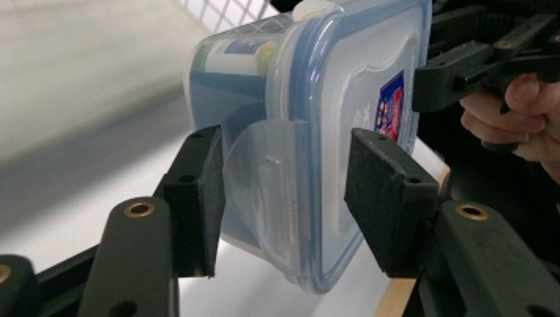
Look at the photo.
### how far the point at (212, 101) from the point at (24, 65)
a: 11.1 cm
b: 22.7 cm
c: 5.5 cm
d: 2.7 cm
b

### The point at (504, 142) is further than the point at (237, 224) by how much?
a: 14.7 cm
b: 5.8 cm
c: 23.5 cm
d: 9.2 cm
d

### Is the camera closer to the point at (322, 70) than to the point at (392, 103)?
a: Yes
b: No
a

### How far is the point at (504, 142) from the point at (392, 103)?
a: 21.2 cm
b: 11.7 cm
b

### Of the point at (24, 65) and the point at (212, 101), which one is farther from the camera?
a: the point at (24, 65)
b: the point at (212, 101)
a

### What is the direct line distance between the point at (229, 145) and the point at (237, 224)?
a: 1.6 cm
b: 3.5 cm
b

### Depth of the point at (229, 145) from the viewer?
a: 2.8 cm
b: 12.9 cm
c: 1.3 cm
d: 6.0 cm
b

